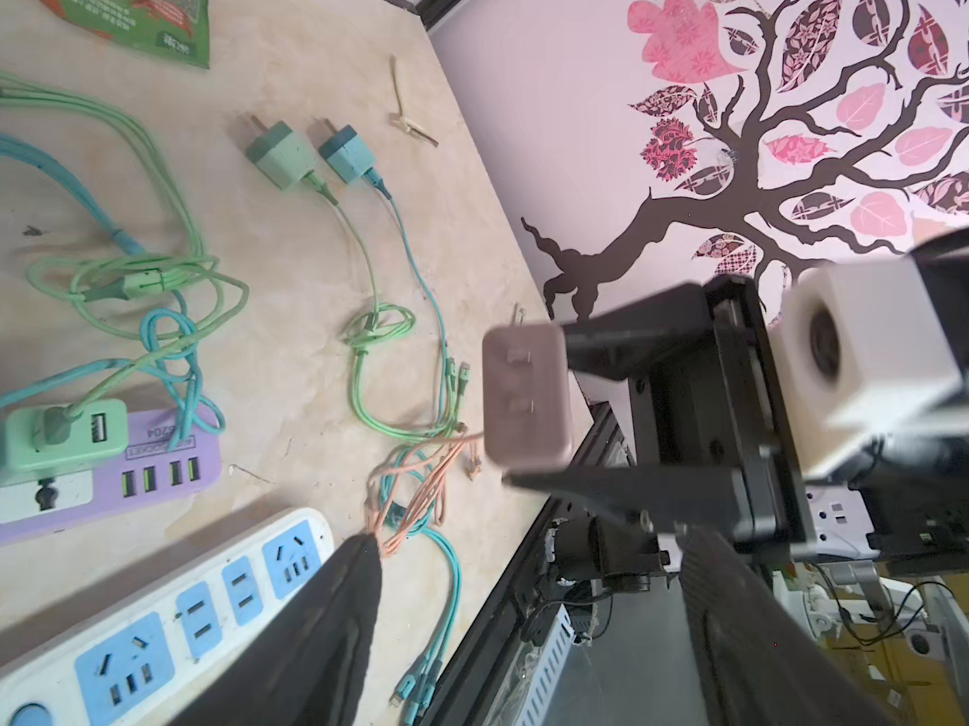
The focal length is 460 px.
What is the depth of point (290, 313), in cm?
39.4
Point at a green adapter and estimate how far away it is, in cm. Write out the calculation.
Position in the image: (35, 447)
Endpoints: (50, 406), (61, 474)
Apparent size = √((61 − 50)² + (474 − 406)²) = 69 px
Physical size ≈ 2.9 cm
Distance from the camera = focal length × physical size ÷ apparent size = 460 × 2.9 ÷ 69 = 19.3 cm
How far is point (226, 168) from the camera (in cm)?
39.0
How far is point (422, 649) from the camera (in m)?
0.393
